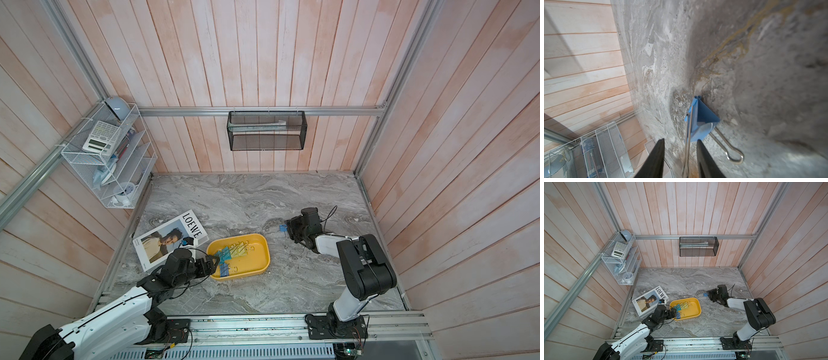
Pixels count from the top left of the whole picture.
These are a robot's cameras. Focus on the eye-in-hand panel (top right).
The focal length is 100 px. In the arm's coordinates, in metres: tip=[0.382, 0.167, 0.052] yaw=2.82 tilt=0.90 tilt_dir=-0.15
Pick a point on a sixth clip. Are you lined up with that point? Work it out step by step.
Sixth clip: at (704, 114)
Spot straight below the gripper: (694, 133)
Gap right in the image ≈ -0.001 m
Gap up in the image ≈ 0.019 m
Image right, in the arm's axes = (cos(yaw), sin(yaw)) = (cos(2.82), sin(2.82)) = (-0.949, 0.316)
Image up, in the arm's axes = (-sin(yaw), cos(yaw)) = (-0.316, -0.949)
Move = gap right × image right + gap up × image up = -0.001 × (-0.949, 0.316) + 0.019 × (-0.316, -0.949) = (-0.005, -0.018) m
Goal = tip + move = (0.382, 0.167) + (-0.005, -0.018) = (0.377, 0.149) m
Distance to move = √((-0.005)² + (-0.018)²) = 0.019 m
Lined up (within 0.02 m)? 0.019 < 0.02, so yes
